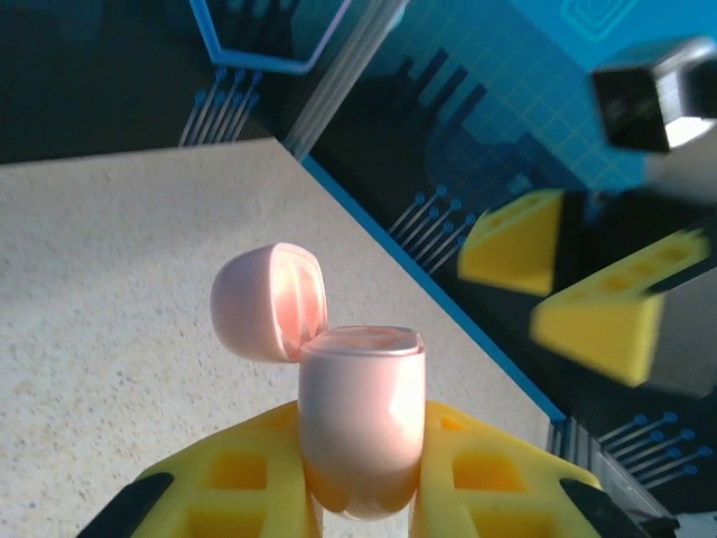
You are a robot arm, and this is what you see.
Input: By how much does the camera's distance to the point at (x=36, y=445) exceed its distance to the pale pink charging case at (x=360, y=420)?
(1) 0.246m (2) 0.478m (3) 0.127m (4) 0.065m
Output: (1) 0.246m
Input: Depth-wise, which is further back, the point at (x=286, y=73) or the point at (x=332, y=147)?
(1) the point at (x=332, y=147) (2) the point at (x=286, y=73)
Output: (1) the point at (x=332, y=147)
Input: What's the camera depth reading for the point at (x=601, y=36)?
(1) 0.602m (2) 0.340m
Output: (1) 0.602m
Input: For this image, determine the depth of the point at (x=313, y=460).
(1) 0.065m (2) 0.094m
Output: (1) 0.065m
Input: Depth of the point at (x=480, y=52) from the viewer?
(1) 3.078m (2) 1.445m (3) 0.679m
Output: (3) 0.679m
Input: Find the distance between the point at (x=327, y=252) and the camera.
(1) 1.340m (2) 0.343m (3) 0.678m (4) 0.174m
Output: (3) 0.678m
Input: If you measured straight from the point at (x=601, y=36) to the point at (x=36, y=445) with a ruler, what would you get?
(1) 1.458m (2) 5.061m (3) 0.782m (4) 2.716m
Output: (3) 0.782m
